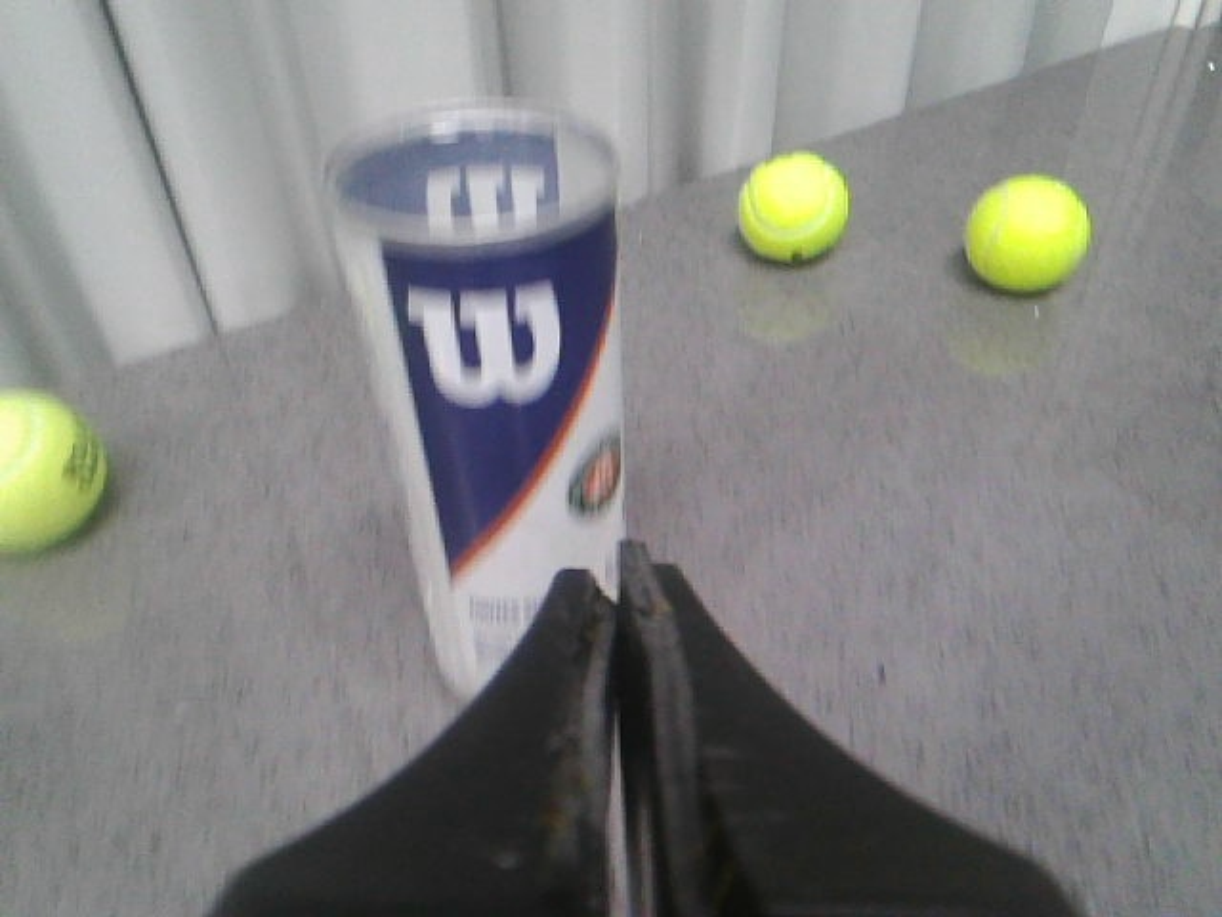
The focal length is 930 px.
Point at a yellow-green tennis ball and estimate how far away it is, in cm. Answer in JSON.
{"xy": [1028, 224], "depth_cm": 53.3}
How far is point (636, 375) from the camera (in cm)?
52.1
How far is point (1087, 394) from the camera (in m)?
0.48
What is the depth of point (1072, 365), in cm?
50.3
